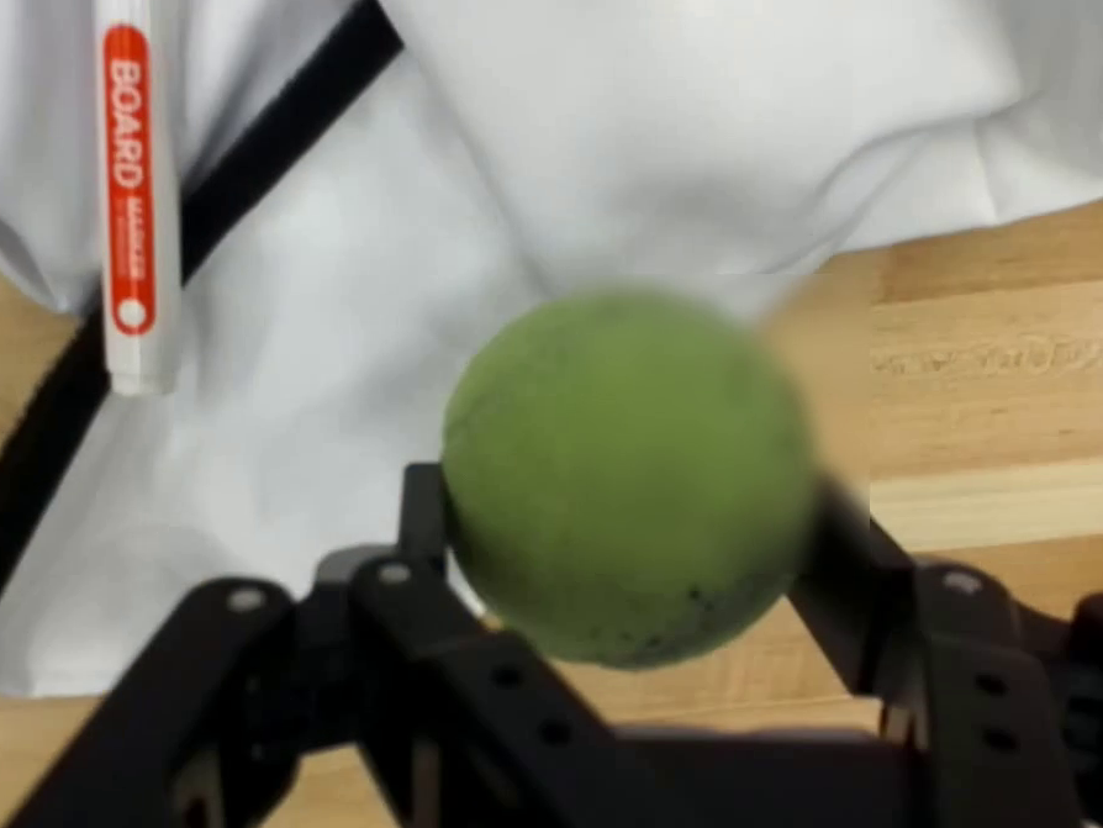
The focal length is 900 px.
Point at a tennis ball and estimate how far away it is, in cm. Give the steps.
Position in the image: (624, 431)
Opposite edges: (451, 504), (812, 452)
Span in pixels = √((812 − 451)² + (504 − 452)²) = 365 px
Real span ≈ 5.8 cm
Distance from the camera = focal length × real span / span in pixels = 900 × 5.8 / 365 = 14.3 cm
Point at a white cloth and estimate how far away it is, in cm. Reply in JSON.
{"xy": [685, 135], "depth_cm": 17.8}
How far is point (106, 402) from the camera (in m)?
0.21
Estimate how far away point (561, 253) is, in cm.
18.8
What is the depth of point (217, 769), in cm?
9.0
